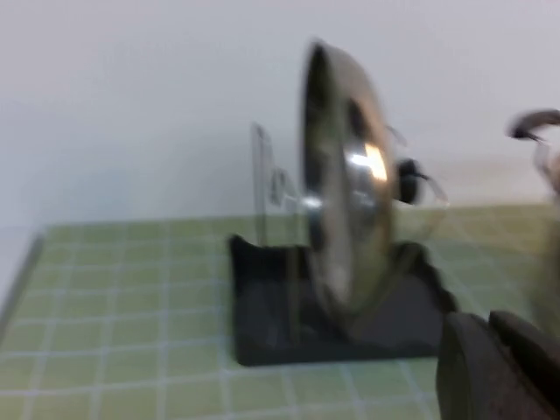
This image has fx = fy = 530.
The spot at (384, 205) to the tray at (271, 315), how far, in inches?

The segment joining the spot at (384, 205) and the tray at (271, 315) has a length of 7.6 inches.

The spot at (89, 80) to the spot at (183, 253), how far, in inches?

The segment joining the spot at (89, 80) and the spot at (183, 253) has a length of 8.3 inches.

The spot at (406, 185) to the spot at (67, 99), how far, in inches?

The segment joining the spot at (406, 185) and the spot at (67, 99) has a length of 14.6 inches.

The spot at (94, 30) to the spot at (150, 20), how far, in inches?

The segment joining the spot at (94, 30) and the spot at (150, 20) has a length of 2.3 inches.

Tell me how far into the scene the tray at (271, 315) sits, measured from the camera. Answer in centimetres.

The z-distance from the camera to the tray at (271, 315) is 51.2 centimetres.

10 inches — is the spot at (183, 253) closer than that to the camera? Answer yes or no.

no

